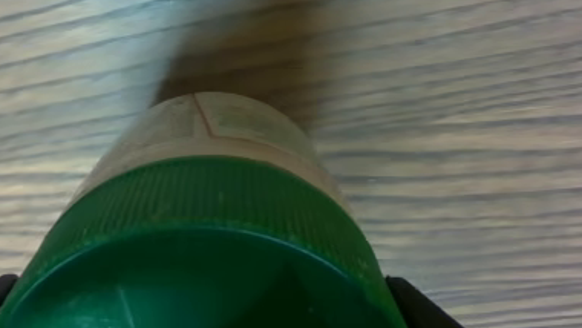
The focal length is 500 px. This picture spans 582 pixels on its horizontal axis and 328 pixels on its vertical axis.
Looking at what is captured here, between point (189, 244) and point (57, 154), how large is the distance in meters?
0.134

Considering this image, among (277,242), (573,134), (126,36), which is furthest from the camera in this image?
(573,134)

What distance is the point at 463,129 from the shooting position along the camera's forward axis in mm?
179

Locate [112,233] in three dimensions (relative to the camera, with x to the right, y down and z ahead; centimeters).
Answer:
(-2.2, 0.9, 5.9)

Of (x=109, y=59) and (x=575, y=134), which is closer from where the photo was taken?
(x=109, y=59)

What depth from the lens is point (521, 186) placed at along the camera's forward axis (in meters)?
0.190

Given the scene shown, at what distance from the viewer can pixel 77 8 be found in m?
0.151

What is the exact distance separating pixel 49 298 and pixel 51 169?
0.128 meters

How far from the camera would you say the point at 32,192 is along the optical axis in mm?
180

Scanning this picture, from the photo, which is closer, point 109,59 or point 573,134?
point 109,59

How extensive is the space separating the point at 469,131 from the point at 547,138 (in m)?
0.026

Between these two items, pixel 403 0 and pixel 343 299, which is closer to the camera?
pixel 343 299

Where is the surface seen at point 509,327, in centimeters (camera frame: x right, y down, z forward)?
(8.5, 6.4, 21.8)

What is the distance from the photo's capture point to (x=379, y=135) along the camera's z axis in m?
0.178

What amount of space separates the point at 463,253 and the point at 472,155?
0.133 ft

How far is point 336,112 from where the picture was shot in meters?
0.173

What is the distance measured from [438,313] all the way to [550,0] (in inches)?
4.78

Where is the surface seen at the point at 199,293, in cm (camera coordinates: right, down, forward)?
(-1.2, 1.6, 6.3)

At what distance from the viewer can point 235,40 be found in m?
0.160

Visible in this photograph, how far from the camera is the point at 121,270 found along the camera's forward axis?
6.2 centimetres

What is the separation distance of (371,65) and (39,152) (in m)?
0.123

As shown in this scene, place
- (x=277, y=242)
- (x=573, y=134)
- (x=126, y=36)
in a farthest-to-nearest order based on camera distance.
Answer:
(x=573, y=134) > (x=126, y=36) > (x=277, y=242)

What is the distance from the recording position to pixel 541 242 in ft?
0.658
